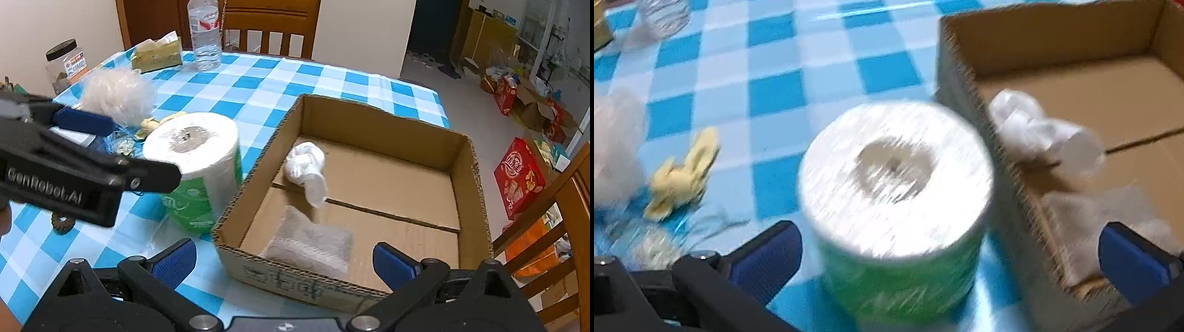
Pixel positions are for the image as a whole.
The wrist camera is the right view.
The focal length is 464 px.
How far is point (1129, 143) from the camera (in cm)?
36.7
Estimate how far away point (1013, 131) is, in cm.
32.6
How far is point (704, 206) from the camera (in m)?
0.314
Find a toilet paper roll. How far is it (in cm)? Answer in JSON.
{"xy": [897, 205], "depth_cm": 21.4}
